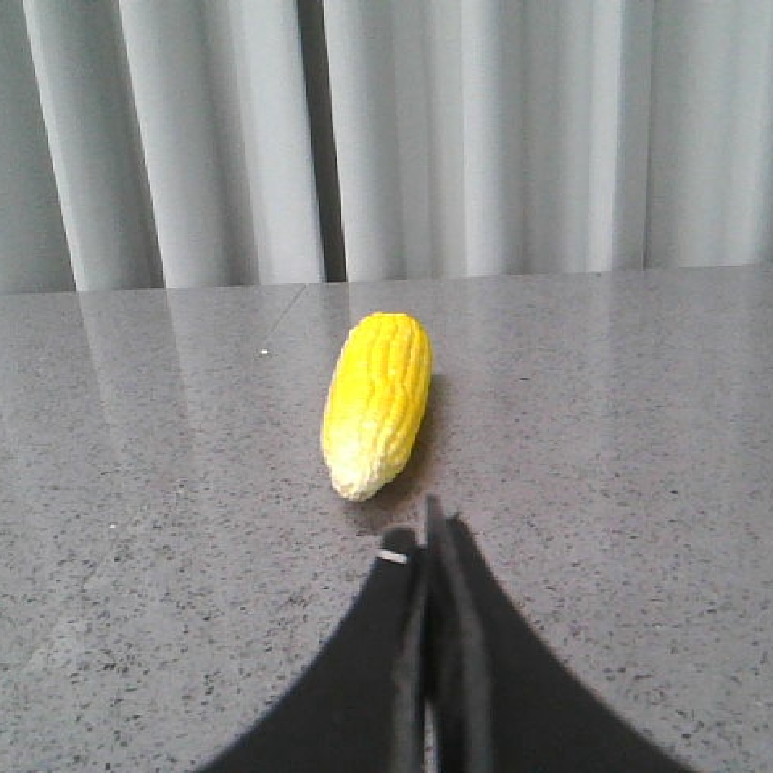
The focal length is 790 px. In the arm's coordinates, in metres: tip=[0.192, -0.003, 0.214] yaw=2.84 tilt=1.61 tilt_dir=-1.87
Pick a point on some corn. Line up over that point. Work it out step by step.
Corn: at (377, 401)
Going straight down, the gripper lands: below the image
Error right in the image ~ -0.028 m
Error up in the image ~ 0.233 m
Image right, in the arm's axes = (cos(yaw), sin(yaw)) = (cos(2.84), sin(2.84)) = (-0.955, 0.297)
Image up, in the arm's axes = (-sin(yaw), cos(yaw)) = (-0.297, -0.955)
Move = error right * image right + error up * image up = -0.028 * (-0.955, 0.297) + 0.233 * (-0.297, -0.955) = (-0.042, -0.231) m
New position = tip + move = (0.192, -0.003) + (-0.042, -0.231) = (0.150, -0.234) m
Distance to move = sqrt((-0.042)**2 + (-0.231)**2) = 0.235 m
Lined up already (within 0.02 m)? 0.235 >= 0.02, so no
